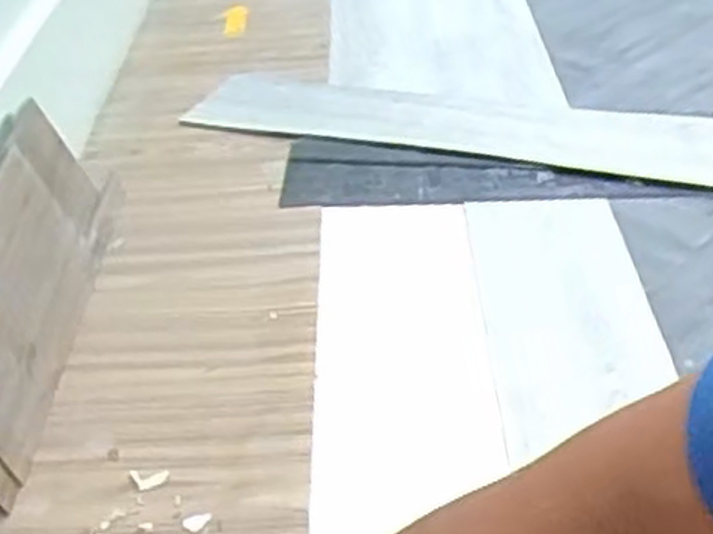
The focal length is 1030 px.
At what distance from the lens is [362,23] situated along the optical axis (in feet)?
4.761

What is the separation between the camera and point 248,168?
1159 mm

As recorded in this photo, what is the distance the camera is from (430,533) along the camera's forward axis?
14.73 inches

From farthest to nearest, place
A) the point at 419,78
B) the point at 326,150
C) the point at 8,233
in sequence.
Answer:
the point at 419,78, the point at 326,150, the point at 8,233

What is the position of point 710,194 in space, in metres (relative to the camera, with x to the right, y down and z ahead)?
(0.365, -0.075, 1.063)

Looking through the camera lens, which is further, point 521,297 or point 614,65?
point 614,65

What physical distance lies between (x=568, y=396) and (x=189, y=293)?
367 millimetres

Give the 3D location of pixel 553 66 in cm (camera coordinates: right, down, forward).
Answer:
(25.3, -25.8, 132.6)

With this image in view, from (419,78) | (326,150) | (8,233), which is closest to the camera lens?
(8,233)

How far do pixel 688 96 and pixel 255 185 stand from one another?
1.760ft

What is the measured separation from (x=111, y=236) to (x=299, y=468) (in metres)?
0.404

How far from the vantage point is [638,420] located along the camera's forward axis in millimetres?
349

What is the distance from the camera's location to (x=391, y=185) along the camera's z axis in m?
1.115

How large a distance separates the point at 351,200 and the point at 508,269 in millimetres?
206

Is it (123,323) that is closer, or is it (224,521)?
(224,521)

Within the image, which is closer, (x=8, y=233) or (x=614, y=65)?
(x=8, y=233)

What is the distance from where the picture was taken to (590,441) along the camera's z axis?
35.7 cm

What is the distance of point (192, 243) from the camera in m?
1.052

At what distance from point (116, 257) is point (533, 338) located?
0.434m

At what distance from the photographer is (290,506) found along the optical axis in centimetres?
75.3

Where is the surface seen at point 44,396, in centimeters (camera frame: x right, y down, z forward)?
(-25.7, 10.7, 84.7)

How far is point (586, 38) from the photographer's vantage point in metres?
1.412

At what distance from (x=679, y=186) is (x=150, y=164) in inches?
22.76
